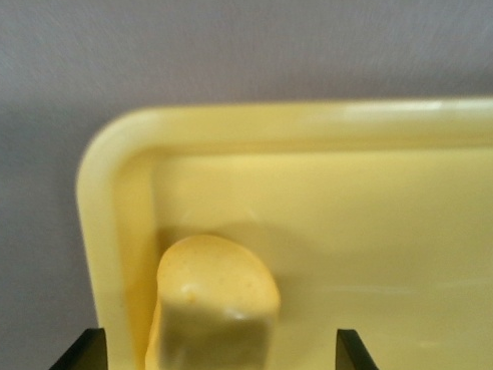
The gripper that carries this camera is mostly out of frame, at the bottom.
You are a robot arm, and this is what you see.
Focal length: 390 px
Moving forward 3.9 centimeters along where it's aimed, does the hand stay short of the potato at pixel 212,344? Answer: no
